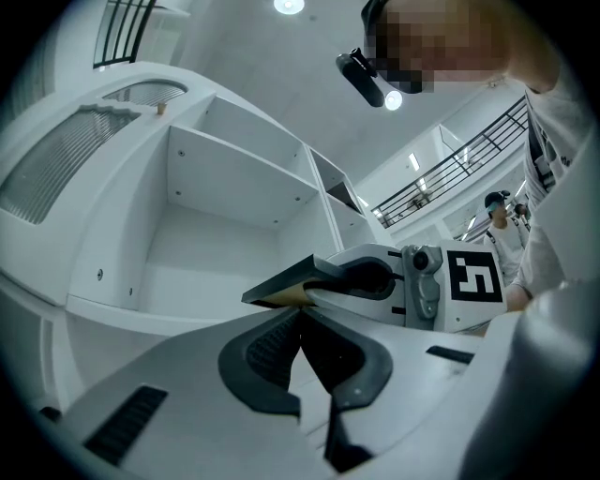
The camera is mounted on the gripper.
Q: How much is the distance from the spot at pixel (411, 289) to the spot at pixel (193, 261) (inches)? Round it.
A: About 17 inches
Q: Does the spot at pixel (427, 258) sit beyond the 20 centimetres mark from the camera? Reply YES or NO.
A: NO
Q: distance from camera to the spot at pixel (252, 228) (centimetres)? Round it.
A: About 48 centimetres
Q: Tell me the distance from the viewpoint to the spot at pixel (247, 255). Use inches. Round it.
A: About 17 inches
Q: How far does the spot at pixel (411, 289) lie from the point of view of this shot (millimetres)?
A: About 115 millimetres
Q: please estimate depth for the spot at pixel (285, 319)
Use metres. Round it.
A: About 0.09 metres
